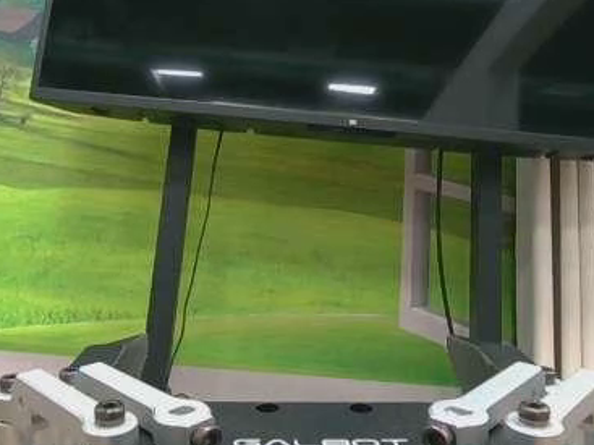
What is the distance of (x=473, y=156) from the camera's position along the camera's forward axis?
1086 mm

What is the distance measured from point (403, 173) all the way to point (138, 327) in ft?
1.832

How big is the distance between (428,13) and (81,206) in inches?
26.48

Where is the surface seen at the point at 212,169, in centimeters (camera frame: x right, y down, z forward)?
(-15.4, -9.8, 114.8)

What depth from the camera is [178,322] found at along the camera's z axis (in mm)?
1101

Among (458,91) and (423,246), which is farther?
(423,246)

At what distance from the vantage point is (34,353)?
3.491 feet

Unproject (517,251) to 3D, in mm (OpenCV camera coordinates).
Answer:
(386, 51, 1134)

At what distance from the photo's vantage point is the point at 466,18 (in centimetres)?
98.4

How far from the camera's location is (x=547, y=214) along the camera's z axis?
1.081 meters

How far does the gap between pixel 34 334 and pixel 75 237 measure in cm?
17.9

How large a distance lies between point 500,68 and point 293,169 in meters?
0.401

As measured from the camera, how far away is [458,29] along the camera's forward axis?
97.9cm

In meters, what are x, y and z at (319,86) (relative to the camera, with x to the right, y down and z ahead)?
(0.033, -0.204, 0.946)

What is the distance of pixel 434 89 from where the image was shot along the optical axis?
0.960 metres

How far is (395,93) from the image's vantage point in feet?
3.130

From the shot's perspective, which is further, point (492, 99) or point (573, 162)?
point (573, 162)

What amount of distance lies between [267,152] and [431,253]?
0.353 meters

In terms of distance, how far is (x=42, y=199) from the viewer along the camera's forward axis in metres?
1.112

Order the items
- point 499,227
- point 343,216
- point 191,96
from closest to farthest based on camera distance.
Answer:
1. point 191,96
2. point 499,227
3. point 343,216

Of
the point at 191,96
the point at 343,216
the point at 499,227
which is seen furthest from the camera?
the point at 343,216

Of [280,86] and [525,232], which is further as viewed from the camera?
[525,232]

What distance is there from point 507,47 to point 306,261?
1.600 feet
